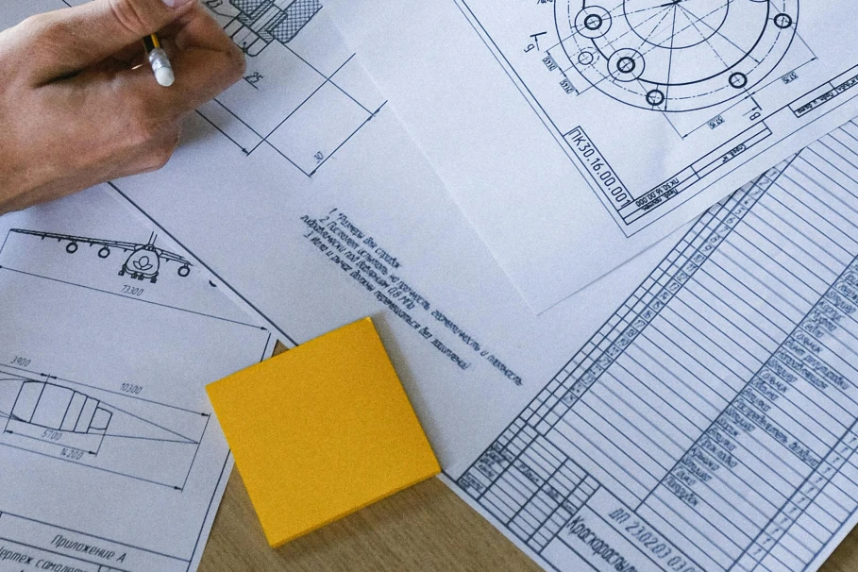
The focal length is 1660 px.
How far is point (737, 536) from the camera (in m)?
0.63
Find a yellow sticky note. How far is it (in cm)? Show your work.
Position in the image: (321, 431)
Endpoints: (237, 464), (405, 398)
Span in pixels = √((405 − 237)² + (464 − 398)²) = 180 px
Real span ≈ 7.0 cm
Depth = focal length × real span ÷ span in pixels = 1660 × 7.0 ÷ 180 = 64.6 cm
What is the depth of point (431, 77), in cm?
69.2
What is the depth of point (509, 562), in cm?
63.2
